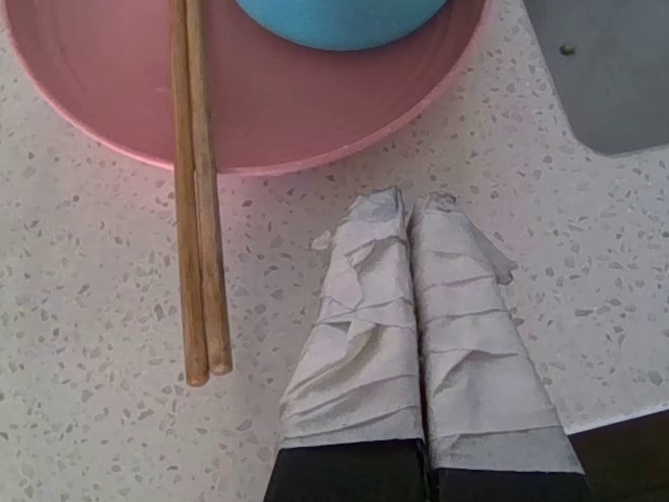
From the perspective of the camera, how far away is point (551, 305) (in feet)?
0.824

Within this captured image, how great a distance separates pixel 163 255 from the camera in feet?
0.865

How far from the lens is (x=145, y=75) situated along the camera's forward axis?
0.883 feet

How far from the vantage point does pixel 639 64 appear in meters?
0.284

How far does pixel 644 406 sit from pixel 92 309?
0.205 meters

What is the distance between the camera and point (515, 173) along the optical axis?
0.270 m

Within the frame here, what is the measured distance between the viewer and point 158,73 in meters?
0.271

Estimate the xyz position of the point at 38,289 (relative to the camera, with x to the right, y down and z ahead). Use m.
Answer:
(-0.114, 0.015, 0.259)

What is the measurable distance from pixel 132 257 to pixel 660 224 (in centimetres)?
20.5

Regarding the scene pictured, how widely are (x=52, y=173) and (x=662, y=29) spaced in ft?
0.869

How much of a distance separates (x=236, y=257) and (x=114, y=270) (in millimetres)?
48

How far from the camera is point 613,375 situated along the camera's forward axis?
0.242 m

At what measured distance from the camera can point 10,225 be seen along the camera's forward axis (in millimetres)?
268

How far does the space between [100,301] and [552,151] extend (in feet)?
0.615

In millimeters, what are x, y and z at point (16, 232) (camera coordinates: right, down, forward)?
(-127, -7, 267)

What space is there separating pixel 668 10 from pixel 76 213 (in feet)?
0.872

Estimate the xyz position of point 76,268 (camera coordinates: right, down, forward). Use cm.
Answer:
(-10.0, 0.7, 26.2)

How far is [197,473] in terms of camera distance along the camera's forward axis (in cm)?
23.5
